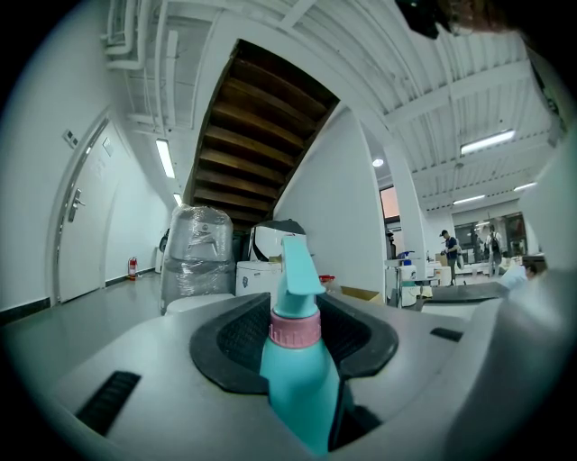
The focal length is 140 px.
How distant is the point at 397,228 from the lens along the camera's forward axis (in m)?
5.502

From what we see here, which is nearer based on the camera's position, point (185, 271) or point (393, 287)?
point (393, 287)

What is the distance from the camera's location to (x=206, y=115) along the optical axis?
3.291 ft

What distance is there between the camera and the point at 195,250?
86.9cm

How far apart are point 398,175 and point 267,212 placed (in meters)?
2.057

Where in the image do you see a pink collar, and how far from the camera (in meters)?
(295, 330), 0.066 meters

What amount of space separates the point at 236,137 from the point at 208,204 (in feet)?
3.518

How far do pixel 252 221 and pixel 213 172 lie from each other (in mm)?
1007

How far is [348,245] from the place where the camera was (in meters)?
1.145

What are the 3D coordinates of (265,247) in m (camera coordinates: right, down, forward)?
(-0.241, 0.164, 1.198)

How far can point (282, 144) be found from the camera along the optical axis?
1562 millimetres

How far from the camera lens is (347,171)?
1.248 m

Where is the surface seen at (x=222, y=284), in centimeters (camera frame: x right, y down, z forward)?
(-54.3, 42.8, 94.5)

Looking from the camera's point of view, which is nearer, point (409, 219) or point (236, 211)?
point (409, 219)

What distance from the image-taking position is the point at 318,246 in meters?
1.436

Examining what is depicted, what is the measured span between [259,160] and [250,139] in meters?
0.304

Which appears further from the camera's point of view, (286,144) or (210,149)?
(286,144)

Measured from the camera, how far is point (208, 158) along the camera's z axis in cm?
133.5
